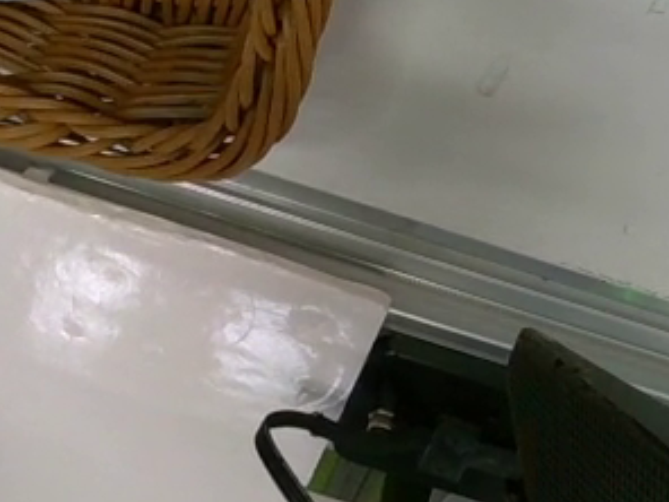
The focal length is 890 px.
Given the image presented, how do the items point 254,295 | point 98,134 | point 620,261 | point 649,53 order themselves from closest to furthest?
1. point 98,134
2. point 649,53
3. point 620,261
4. point 254,295

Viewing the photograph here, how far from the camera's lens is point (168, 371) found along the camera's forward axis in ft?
1.162

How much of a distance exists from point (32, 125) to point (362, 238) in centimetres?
12.3

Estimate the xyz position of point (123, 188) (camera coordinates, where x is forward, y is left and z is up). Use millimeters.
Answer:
(302, 73, 21)

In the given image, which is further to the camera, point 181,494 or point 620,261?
point 181,494

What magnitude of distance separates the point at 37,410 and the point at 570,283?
0.238 m

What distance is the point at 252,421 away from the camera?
1.201 ft

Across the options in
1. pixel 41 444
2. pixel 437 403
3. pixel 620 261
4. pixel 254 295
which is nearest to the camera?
pixel 620 261

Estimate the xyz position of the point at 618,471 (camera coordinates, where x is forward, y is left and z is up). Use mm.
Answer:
(101, -32, -25)

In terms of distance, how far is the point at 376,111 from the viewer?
0.265m

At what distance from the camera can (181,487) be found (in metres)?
0.408

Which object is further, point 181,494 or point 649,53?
point 181,494

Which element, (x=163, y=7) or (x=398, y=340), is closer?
(x=163, y=7)

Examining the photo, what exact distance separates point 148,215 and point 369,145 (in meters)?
0.085

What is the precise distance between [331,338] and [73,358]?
0.369 feet

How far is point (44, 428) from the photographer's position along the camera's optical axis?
39.7cm

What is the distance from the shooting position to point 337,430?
13.53 inches

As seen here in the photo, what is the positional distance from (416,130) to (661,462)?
0.186m

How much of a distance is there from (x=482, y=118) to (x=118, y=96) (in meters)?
0.106

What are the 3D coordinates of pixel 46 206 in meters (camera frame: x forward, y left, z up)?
(0.308, 0.102, 0.016)

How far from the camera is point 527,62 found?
24.7 centimetres

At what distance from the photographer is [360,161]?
0.278 metres

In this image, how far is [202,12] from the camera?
0.241m
